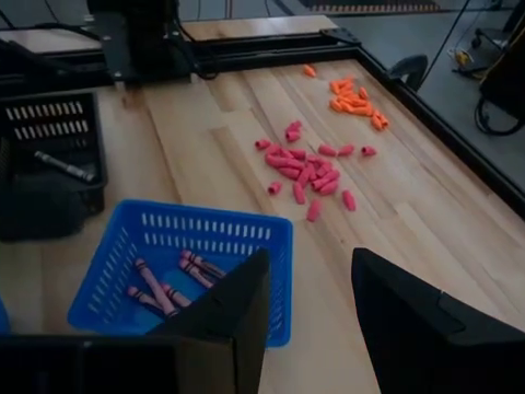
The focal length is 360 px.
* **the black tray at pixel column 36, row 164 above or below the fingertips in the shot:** above
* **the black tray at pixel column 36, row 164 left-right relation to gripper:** left
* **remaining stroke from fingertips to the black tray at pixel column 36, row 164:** 11.2 in
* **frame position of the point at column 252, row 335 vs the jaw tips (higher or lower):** lower
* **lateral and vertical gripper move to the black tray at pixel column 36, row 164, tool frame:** 11.1 in to the left, then 1.8 in down
